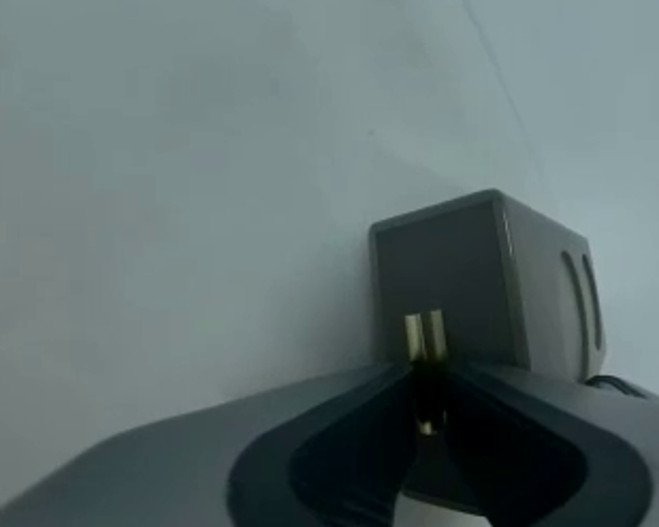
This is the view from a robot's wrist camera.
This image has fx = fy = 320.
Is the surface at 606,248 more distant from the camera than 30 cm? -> yes
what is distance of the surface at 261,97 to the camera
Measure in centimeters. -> 13.5 cm or so.
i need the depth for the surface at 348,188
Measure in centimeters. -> I'd say 16.2 cm.
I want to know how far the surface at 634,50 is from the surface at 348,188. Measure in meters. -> It's about 0.428 m.
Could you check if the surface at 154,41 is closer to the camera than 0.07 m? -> no
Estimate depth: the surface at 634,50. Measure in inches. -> Its depth is about 8.9 in.
